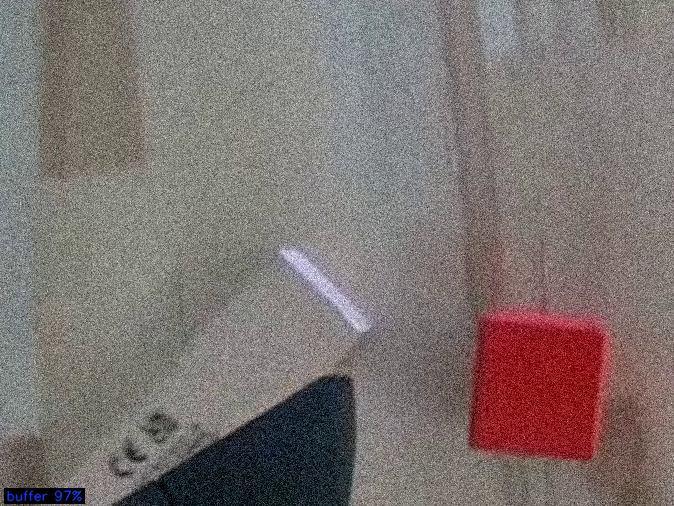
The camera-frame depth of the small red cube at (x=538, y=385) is 7.3 in.
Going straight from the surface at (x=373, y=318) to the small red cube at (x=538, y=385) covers 2.2 in.
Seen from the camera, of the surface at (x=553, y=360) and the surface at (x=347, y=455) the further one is the surface at (x=553, y=360).
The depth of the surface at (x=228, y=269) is 9.3 in.
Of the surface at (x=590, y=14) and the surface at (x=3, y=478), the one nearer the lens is the surface at (x=590, y=14).
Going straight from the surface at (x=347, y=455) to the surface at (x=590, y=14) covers 6.1 in.
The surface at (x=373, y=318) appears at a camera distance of 8.9 in.
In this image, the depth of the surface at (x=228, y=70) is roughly 9.3 in.
